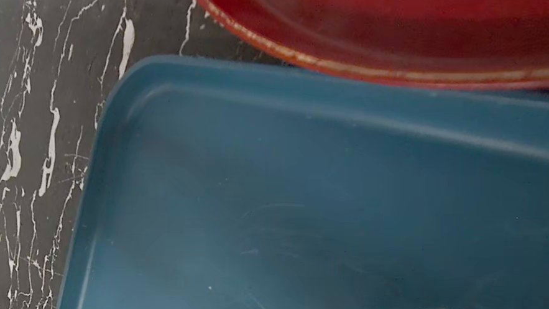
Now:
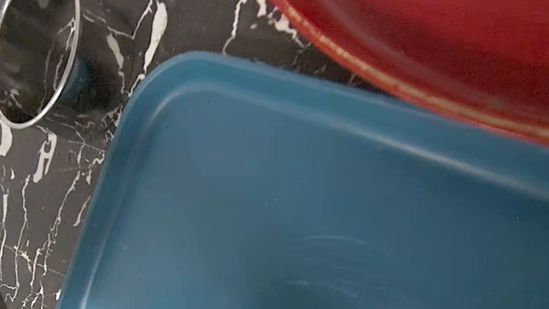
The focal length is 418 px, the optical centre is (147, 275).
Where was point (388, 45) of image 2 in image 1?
[303, 23]
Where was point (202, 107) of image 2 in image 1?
[165, 105]
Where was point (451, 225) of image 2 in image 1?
[371, 178]
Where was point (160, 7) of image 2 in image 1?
[128, 23]
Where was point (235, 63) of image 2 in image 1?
[186, 61]
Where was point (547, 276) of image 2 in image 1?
[455, 212]
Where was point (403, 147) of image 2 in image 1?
[325, 112]
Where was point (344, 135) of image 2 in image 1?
[277, 110]
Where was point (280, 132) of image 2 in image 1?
[227, 116]
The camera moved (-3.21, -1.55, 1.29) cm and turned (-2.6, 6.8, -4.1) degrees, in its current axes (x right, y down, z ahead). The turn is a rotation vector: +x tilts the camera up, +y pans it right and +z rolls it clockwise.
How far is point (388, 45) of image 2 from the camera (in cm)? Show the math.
In image 1: (303, 23)
Lens distortion: small, but non-square pixels can throw off triangulation
Estimated depth: about 12.5 cm
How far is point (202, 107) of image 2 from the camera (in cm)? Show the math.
In image 1: (165, 105)
Lens distortion: small, but non-square pixels can throw off triangulation
Estimated depth: about 17.5 cm
